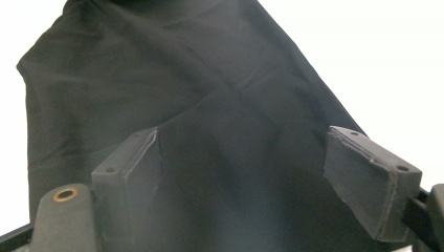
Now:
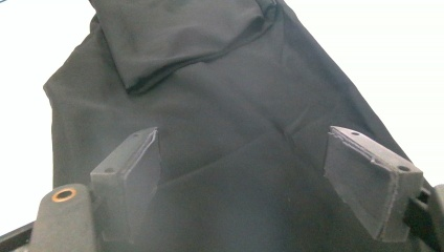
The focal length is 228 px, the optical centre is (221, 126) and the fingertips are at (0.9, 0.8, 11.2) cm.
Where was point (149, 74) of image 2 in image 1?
[118, 47]
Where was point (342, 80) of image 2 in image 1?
[286, 40]
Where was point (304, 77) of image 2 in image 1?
[254, 42]
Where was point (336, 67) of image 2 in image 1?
[281, 30]
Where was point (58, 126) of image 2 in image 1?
[32, 101]
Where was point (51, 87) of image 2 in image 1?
[25, 65]
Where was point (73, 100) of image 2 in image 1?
[46, 75]
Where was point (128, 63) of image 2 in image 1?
[102, 37]
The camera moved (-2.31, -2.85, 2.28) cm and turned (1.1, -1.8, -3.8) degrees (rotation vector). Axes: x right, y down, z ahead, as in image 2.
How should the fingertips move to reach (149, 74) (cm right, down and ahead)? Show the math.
In image 1: (118, 47)
Lens distortion: small
Without the rotation = (118, 47) rotated by (-1.1, 1.8, 3.8) degrees = (132, 47)
Parallax in y = 47 - 74 = -27 px
Pixels from centre = 47 - 126 = -79 px
Depth = (focal length * move down - pixels from centre * move ahead) / parallax = (228 * (-2.85) - (-79) * 2.28) / (-27) = (-649.8 - (-180.12)) / (-27) = -469.68 / (-27) = 17.4 cm
Right of the camera = (x - centre x) * depth / focal length = (149 - 221) * 17.4 / 228 = -5.5 cm
Down from the camera = (y - centre y) * depth / focal length = (74 - 126) * 17.4 / 228 = -4.0 cm
From the fingertips = (right, down, depth) - fingertips = (-5.5, -4.0, 17.4) - (0.9, 0.8, 11.2) = (-6.4, -4.8, 6.2) cm
Between the fingers? no
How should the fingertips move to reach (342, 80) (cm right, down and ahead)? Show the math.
In image 1: (286, 40)
Lens distortion: small
Without the rotation = (286, 40) rotated by (-1.1, 1.8, 3.8) degrees = (299, 49)
Parallax in x = 299 - 342 = -43 px
Pixels from centre = 299 - 221 = 78 px
Depth = (focal length * move right - pixels from centre * move ahead) / parallax = (228 * (-2.31) - 78 * 2.28) / (-43) = (-526.68 - 177.84) / (-43) = -704.52 / (-43) = 16.4 cm
Right of the camera = (x - centre x) * depth / focal length = (342 - 221) * 16.4 / 228 = 8.7 cm
Down from the camera = (y - centre y) * depth / focal length = (80 - 126) * 16.4 / 228 = -3.3 cm
From the fingertips = (right, down, depth) - fingertips = (8.7, -3.3, 16.4) - (0.9, 0.8, 11.2) = (7.8, -4.1, 5.2) cm
Between the fingers? no
